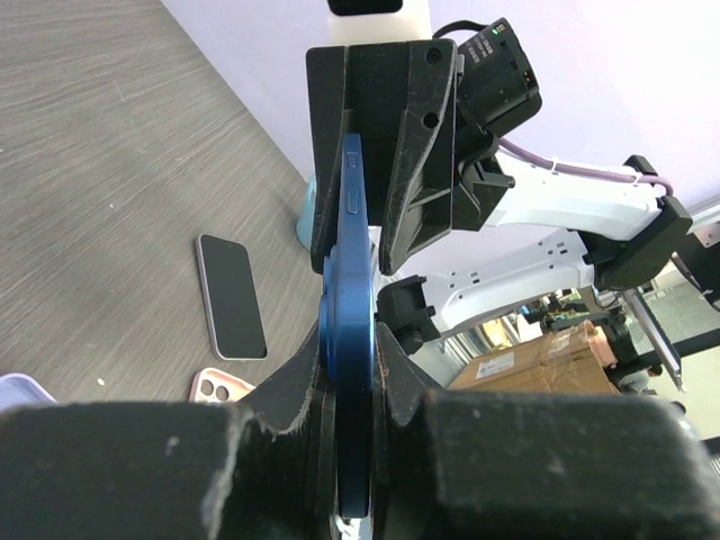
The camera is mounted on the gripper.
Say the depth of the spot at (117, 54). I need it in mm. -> It's 524 millimeters away.
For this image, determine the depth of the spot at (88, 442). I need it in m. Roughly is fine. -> Roughly 0.03 meters.
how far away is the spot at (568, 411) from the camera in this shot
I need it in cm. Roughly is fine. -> Looks like 3 centimeters.
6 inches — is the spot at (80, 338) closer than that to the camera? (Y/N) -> N
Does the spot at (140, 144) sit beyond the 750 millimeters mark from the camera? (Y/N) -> N
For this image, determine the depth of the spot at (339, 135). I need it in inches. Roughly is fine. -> Around 9 inches.
